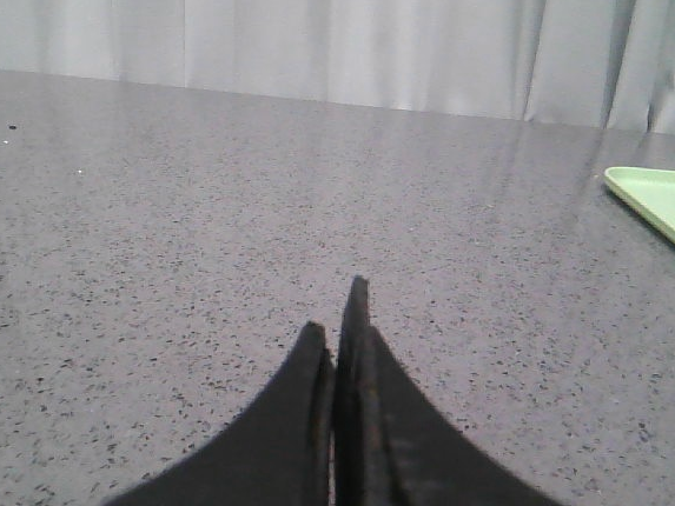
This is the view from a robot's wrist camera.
From the viewpoint of this photo, the point at (242, 377) is 24.1 cm away.
The point at (542, 112) and the point at (107, 264) are 60.9 cm apart.
The range from the camera to the point at (323, 107) is 72.0 cm.
The vector from the point at (323, 107) to the point at (216, 468) has a length of 68.5 cm.
In this photo, of the point at (542, 112) and the point at (107, 264), the one closer to the camera is the point at (107, 264).
Out of the point at (105, 193) and the point at (216, 468), the one further from the camera is the point at (105, 193).
